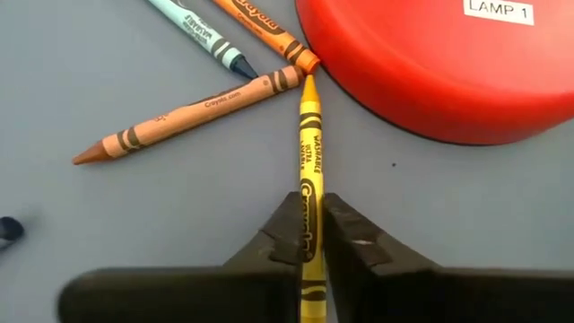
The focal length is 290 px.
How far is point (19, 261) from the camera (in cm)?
9.5
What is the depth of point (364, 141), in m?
0.112
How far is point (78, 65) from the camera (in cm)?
11.3
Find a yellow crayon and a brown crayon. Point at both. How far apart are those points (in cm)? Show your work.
Yellow crayon: at (314, 283), depth ≈ 9.3 cm
Brown crayon: at (195, 113), depth ≈ 10.6 cm
Difference across the image ≈ 7.0 cm
Depth difference = 10.6 - 9.3 = 1.3 cm
Total distance = √(difference across the image² + depth difference²) = √(7.0² + 1.3²) = 7.1 cm
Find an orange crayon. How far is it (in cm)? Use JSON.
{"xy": [290, 52], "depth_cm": 11.3}
